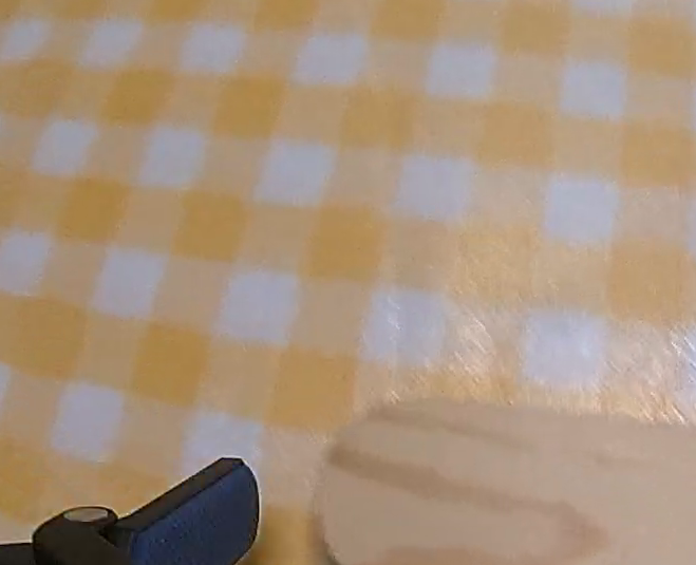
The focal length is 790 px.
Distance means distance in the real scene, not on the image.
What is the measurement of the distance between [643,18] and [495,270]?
3.85 inches

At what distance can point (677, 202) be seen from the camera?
0.20m

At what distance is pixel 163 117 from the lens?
23.8 centimetres

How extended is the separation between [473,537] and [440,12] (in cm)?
15.8

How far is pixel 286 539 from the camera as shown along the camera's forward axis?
0.18 meters

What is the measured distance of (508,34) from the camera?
227 mm

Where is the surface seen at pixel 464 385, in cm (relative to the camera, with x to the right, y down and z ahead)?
(2.8, 2.5, 18.9)

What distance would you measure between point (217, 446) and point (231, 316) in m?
0.04

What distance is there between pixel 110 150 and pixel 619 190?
0.15 m

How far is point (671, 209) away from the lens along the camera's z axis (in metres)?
0.20

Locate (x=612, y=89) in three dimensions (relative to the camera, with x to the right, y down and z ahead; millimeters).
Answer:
(75, -57, 215)

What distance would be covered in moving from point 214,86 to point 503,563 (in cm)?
16.3

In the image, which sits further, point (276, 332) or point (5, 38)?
point (5, 38)

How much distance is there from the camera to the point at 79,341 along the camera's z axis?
8.40 inches

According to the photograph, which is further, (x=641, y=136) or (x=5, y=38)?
(x=5, y=38)

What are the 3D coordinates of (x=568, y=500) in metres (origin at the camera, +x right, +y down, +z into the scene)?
(0.044, 0.044, 0.151)

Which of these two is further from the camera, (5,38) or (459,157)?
(5,38)

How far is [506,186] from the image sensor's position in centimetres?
20.8

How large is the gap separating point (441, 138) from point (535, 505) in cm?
10.8

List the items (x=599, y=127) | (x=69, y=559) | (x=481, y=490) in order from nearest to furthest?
(x=69, y=559)
(x=481, y=490)
(x=599, y=127)

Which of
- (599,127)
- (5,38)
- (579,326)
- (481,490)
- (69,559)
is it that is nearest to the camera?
(69,559)

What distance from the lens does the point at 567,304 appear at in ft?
0.63

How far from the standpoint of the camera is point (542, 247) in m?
0.20
